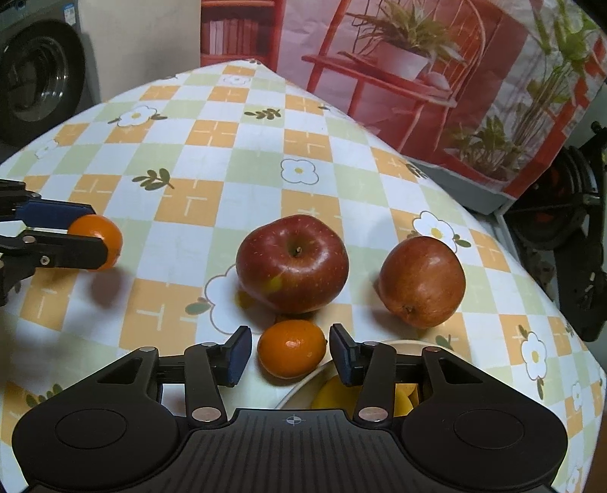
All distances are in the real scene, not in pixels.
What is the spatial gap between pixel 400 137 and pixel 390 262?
2.444ft

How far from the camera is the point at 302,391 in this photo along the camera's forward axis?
14.7cm

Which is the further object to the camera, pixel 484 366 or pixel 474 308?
pixel 474 308

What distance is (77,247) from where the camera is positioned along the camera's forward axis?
0.378 ft

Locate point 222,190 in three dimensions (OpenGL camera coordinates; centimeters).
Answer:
(-6.2, 6.8, -24.6)

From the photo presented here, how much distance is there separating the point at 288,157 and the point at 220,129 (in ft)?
0.301

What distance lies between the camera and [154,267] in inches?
7.78

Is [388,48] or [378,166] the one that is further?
[388,48]

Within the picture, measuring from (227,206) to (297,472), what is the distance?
222 millimetres

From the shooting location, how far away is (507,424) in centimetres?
4.2

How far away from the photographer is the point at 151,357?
0.081 meters

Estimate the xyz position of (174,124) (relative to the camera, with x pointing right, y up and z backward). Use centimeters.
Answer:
(-14.2, 17.2, -29.3)

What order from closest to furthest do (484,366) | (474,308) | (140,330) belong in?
(140,330), (484,366), (474,308)

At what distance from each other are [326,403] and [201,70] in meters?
0.515

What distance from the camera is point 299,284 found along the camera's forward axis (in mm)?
152

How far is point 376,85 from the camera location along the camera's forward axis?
62.8cm

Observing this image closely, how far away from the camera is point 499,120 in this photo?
623mm

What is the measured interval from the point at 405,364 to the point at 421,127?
2.794 feet

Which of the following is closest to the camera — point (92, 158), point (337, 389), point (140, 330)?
point (337, 389)

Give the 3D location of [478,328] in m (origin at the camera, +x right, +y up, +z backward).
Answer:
(0.172, -0.057, -0.213)

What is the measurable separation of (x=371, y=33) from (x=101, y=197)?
0.688 m

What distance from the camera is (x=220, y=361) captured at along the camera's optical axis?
0.099 m

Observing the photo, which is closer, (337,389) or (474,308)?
(337,389)
